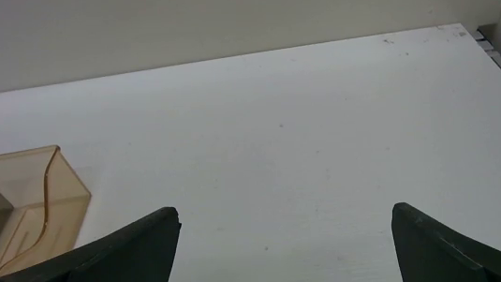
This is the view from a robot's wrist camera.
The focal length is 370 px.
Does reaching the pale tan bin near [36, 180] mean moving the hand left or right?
It's left for the pale tan bin near [36, 180].
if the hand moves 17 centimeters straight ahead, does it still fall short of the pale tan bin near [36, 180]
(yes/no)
No.
